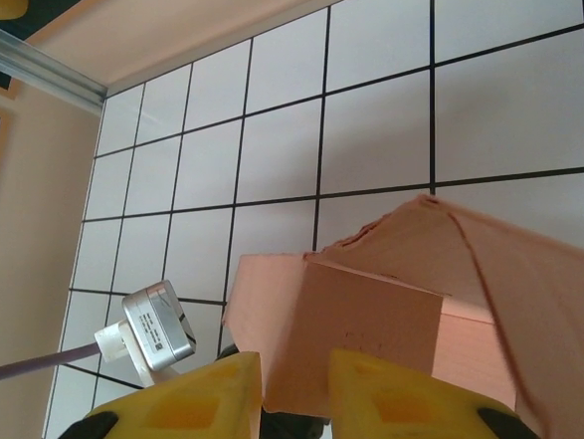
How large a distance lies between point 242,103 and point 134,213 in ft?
0.672

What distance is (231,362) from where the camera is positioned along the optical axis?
3.23 inches

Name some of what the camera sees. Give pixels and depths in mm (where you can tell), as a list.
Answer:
- creased peak (427, 204)
- card panel (365, 322): 108 mm

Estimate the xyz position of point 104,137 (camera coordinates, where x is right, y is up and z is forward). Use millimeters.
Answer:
(-285, 124, 592)

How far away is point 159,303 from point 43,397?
481 millimetres

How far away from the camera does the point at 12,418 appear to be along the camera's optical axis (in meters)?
0.534

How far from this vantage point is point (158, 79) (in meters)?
0.543

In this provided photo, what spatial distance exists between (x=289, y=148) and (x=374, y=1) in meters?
0.156

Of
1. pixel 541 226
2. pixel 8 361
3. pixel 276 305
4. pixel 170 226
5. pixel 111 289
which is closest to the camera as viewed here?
pixel 276 305

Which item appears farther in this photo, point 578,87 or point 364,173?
point 364,173

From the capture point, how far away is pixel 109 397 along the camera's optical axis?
0.453 metres

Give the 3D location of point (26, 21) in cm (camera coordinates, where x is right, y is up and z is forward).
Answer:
(-35.4, 26.4, 51.7)

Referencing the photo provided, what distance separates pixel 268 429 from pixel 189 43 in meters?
0.486

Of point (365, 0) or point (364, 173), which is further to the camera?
point (365, 0)

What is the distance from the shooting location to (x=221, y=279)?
396mm

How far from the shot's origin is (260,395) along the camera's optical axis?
0.298 ft

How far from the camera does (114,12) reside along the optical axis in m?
0.485

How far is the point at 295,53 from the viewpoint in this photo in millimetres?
407
